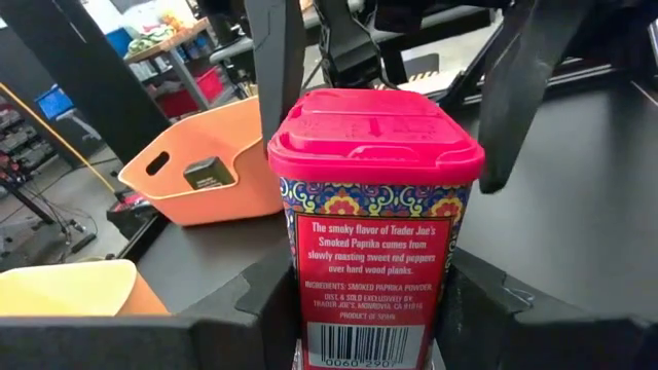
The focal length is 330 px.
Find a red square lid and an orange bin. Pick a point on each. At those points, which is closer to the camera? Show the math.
Red square lid: pixel (362, 137), depth ≈ 7.2 cm
Orange bin: pixel (220, 133), depth ≈ 58.6 cm
Compare the depths: 7.2 < 58.6
Closer: red square lid
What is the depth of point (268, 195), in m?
0.449
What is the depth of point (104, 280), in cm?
32.7
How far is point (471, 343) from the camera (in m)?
0.072
